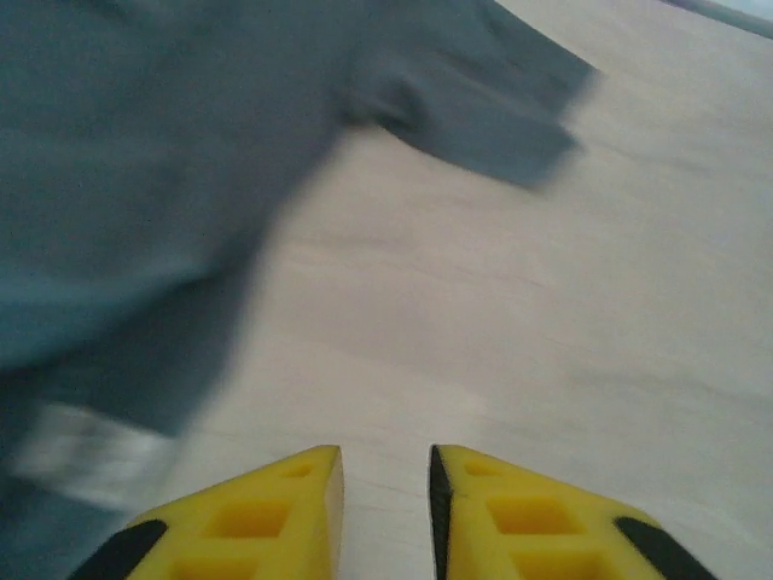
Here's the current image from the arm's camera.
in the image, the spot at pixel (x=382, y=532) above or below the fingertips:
below
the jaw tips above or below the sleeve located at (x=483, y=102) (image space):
below
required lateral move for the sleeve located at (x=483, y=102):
right
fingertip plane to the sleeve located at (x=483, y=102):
28.3 centimetres
